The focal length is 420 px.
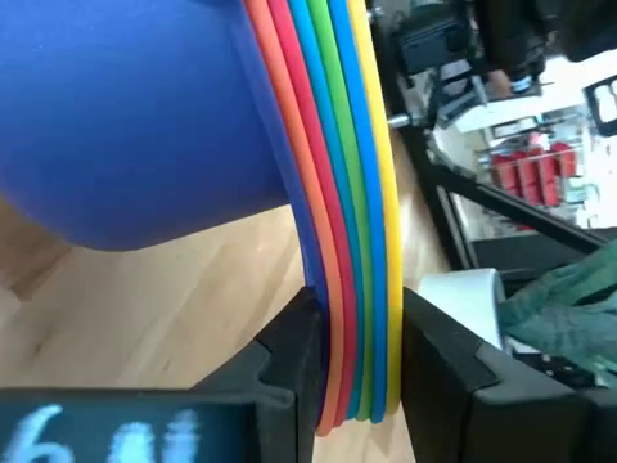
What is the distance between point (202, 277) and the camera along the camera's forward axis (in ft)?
0.57

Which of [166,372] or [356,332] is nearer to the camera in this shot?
[356,332]

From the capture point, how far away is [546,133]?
4.00 m

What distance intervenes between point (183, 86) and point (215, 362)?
129 millimetres

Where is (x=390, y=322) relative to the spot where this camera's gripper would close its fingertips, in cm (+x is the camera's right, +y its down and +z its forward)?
(0.3, -0.1, -2.1)

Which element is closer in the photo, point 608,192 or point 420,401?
point 420,401

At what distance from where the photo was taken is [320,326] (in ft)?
0.29

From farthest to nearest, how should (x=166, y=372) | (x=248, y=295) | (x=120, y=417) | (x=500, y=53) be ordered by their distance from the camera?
1. (x=500, y=53)
2. (x=248, y=295)
3. (x=166, y=372)
4. (x=120, y=417)

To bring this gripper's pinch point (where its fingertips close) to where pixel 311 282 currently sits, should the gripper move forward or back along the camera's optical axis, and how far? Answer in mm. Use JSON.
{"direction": "back", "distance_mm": 17}

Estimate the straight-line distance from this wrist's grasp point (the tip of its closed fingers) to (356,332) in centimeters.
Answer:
2.1

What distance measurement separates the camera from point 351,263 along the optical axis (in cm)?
8.4

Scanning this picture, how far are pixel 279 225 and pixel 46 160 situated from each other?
155 mm

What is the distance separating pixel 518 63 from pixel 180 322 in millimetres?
364

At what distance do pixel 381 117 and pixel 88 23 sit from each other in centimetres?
5.2

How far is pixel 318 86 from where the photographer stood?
0.238 feet

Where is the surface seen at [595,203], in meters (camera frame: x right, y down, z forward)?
(2.679, -0.257, 3.758)

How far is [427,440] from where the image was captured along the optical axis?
0.08 m

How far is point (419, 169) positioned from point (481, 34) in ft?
0.52

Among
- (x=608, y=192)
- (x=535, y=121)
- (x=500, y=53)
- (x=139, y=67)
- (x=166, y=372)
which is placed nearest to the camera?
(x=139, y=67)

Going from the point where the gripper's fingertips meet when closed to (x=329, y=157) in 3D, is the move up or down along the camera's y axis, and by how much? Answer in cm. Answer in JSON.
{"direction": "up", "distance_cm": 3.4}

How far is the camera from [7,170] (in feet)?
0.27

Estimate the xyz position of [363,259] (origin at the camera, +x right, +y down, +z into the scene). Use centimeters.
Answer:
(1.1, 0.6, 8.4)

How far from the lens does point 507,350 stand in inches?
16.59

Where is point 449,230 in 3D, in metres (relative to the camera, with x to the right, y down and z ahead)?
(0.185, -0.001, 0.540)

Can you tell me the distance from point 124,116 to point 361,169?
0.144 feet

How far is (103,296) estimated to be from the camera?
13.6 cm
